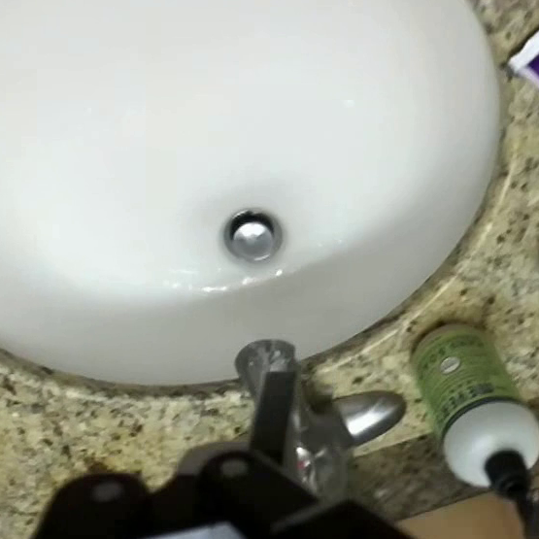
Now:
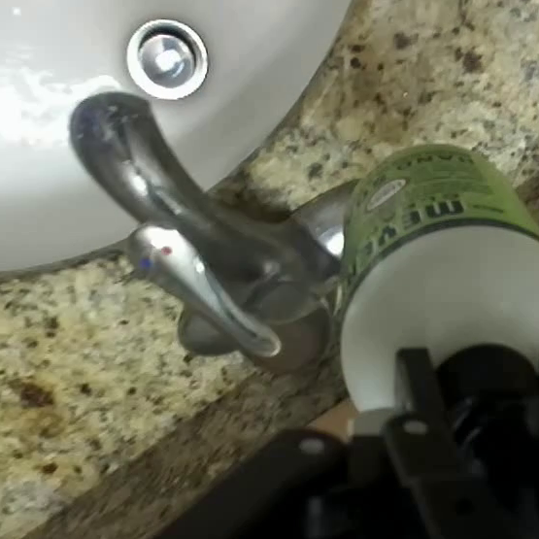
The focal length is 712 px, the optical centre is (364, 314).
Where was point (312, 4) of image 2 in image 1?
[397, 291]
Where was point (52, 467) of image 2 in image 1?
hidden
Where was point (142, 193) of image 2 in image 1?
hidden
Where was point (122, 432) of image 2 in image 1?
hidden
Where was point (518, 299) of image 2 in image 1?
out of view
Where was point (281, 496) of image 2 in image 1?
on the gripper
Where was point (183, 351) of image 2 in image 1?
hidden
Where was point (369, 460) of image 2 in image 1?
on the gripper
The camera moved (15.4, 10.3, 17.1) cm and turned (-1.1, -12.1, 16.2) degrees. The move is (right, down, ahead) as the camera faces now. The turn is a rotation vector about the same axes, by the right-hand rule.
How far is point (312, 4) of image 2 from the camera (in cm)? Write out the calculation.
Match in image 1: (397, 291)
Lens distortion: small
Corrected for the turn = (397, 291) rotated by (1.1, 12.1, -16.2) degrees = (539, 246)
Shift in y = 246 − 4 = 242 px
Pixels from centre = 246 − 314 = -68 px
Depth = (focal length × move down − pixels from centre × move ahead) / shift = (712 × 10.3 − (-68) × 17.1) / 242 = (7333.6 − (-1162.8)) / 242 = 8496.4 / 242 = 35.1 cm
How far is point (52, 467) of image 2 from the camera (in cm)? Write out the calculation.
Match in image 1: hidden, so can't triangulate
Depth by eye ≈ 47.4 cm
